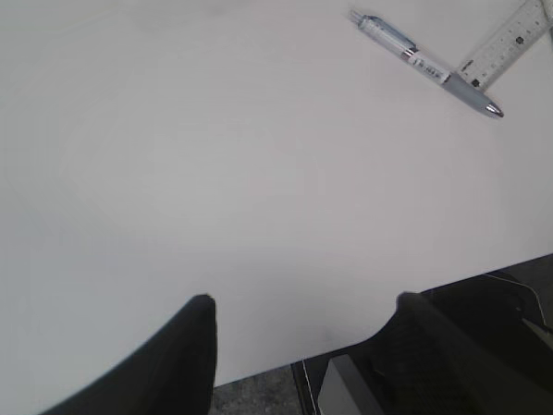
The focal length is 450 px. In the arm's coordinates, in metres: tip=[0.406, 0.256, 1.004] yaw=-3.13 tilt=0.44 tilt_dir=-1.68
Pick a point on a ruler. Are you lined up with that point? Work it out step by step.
Ruler: at (482, 68)
Going straight down, the gripper lands at: (283, 268)
Offset right in the image ≈ 0.162 m
Offset up in the image ≈ 0.164 m
Image right, in the arm's axes = (cos(yaw), sin(yaw)) = (cos(-3.13), sin(-3.13)) = (-1.000, -0.012)
Image up, in the arm's axes = (-sin(yaw), cos(yaw)) = (0.012, -1.000)
Move = offset right × image right + offset up × image up = 0.162 × (-1.000, -0.012) + 0.164 × (0.012, -1.000) = (-0.160, -0.166) m
New position = tip + move = (0.406, 0.256) + (-0.160, -0.166) = (0.246, 0.090) m
Distance to move = √((-0.160)² + (-0.166)²) = 0.231 m
Lined up (within 0.02 m)? 0.231 ≥ 0.02, so no
